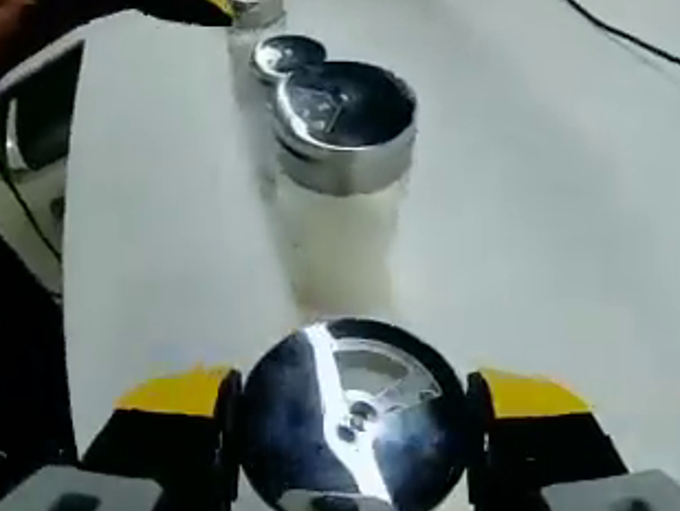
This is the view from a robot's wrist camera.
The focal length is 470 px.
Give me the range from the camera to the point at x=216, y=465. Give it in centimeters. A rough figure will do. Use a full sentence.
The z-distance from the camera to the point at x=216, y=465 is 8 cm.
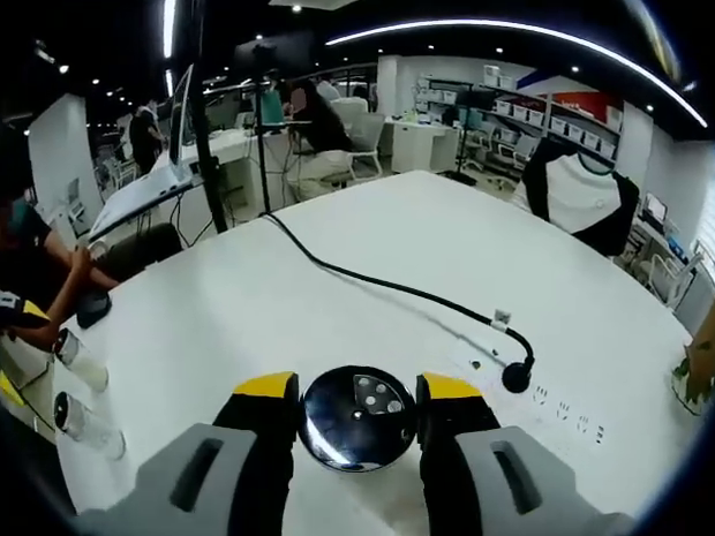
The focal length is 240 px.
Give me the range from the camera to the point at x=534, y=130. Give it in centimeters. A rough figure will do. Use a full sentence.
The z-distance from the camera to the point at x=534, y=130 is 285 cm.
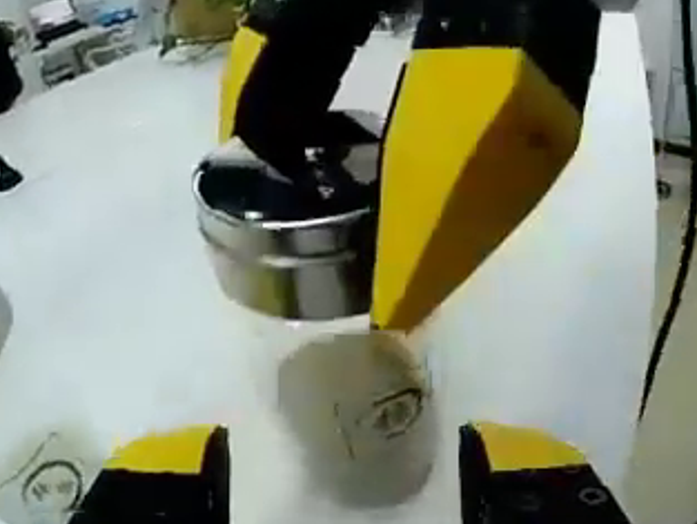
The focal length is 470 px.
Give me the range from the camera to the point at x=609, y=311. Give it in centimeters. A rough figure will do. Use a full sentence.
The z-distance from the camera to the point at x=609, y=311 is 21 cm.
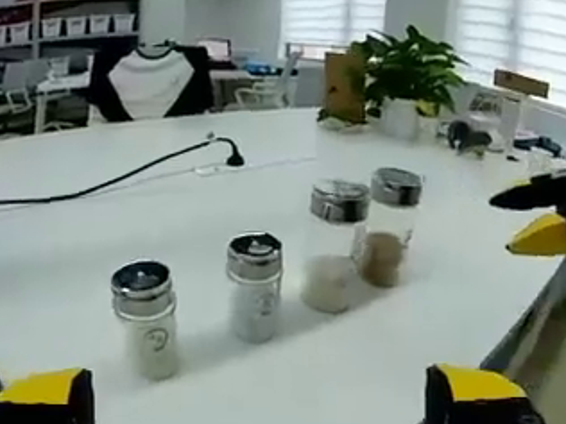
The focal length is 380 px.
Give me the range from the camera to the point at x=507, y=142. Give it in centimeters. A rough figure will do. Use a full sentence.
The z-distance from the camera to the point at x=507, y=142 is 120 cm.
